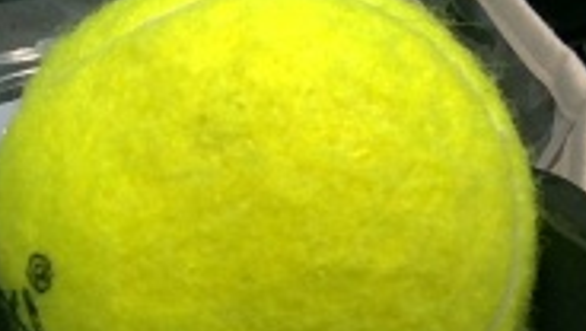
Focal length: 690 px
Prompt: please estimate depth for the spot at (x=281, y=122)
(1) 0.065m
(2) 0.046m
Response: 1

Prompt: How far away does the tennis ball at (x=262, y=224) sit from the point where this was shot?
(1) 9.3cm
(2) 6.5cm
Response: 2

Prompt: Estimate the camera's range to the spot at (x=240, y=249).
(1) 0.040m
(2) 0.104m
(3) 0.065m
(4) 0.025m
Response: 3

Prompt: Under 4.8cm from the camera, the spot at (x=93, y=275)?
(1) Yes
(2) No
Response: 2

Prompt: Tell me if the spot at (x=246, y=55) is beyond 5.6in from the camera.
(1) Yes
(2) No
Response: 2

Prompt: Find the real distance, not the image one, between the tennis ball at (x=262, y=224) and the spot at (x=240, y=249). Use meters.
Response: 0.003m

